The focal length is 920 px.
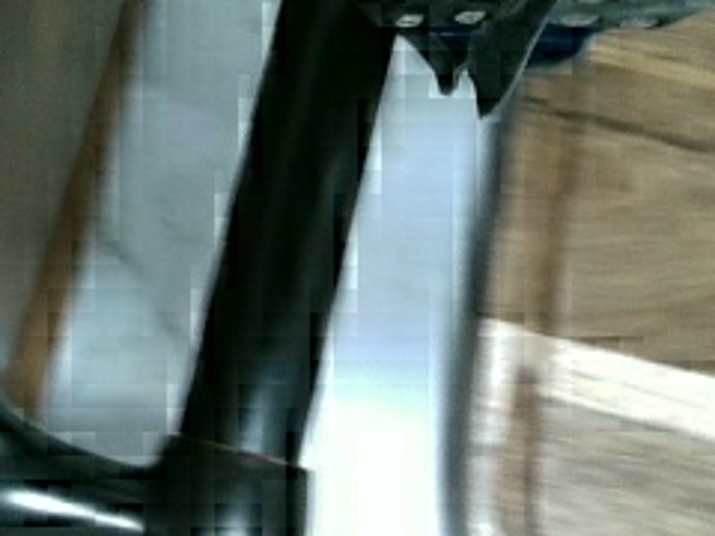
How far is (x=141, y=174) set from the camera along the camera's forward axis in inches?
8.55

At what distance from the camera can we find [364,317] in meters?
0.222

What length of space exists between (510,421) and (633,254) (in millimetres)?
52

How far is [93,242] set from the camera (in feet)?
0.696

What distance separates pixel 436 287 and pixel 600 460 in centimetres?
5.5

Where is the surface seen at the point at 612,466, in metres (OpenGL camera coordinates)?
(0.059, -0.046, -0.219)

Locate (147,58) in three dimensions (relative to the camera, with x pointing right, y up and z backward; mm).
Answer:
(-52, 52, -223)

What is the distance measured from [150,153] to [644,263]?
0.124 metres

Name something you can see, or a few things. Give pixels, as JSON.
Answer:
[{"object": "handle", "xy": [275, 266]}]

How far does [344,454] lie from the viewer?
21.4 cm

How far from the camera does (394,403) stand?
0.718ft

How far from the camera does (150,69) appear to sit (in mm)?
223

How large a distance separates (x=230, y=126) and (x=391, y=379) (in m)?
0.073

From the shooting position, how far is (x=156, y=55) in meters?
0.224

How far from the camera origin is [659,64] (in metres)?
0.244
